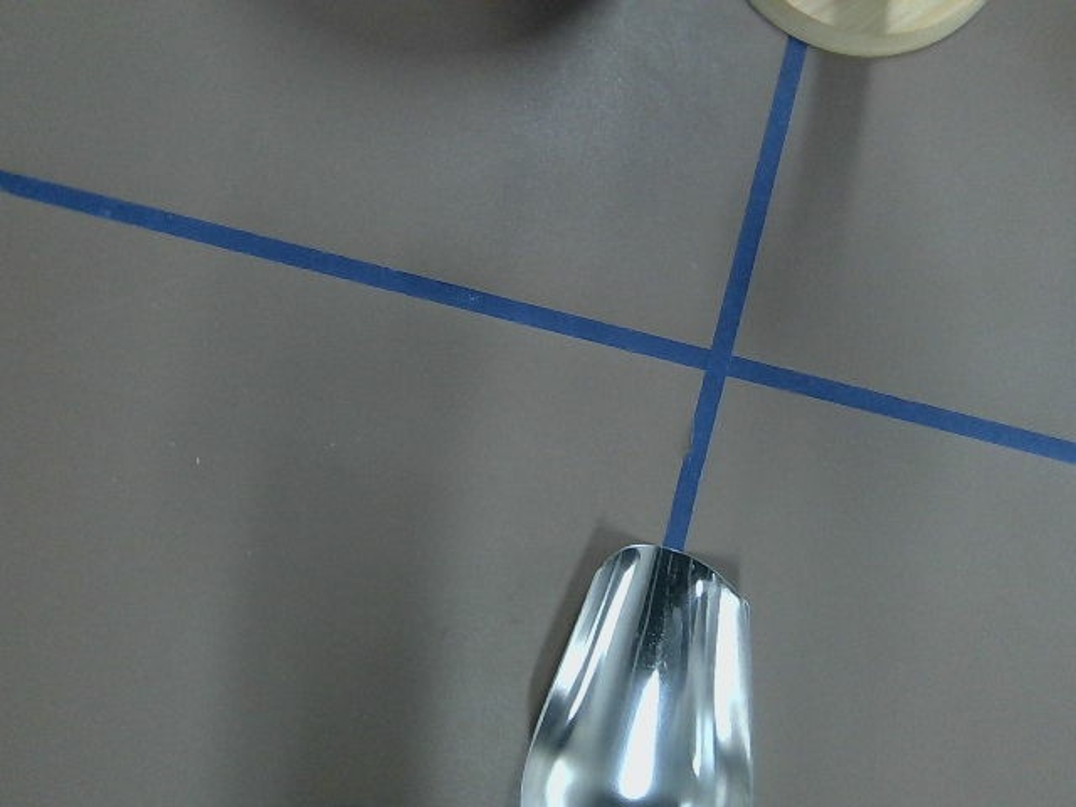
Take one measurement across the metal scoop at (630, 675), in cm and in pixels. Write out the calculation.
Real span ≈ 8.7 cm
Opposite edges: (553, 675), (750, 675)
Span in pixels = 750 - 553 = 197 px
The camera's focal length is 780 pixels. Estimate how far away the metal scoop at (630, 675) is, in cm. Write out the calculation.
Depth = focal length * real span / span in pixels = 780 * 8.7 / 197 = 34.4 cm
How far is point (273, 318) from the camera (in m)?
0.35
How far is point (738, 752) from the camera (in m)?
0.34
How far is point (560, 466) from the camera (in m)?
0.36
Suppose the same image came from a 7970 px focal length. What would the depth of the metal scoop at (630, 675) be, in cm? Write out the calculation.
Depth = focal length * real span / span in pixels = 7970 * 8.7 / 197 = 352.0 cm
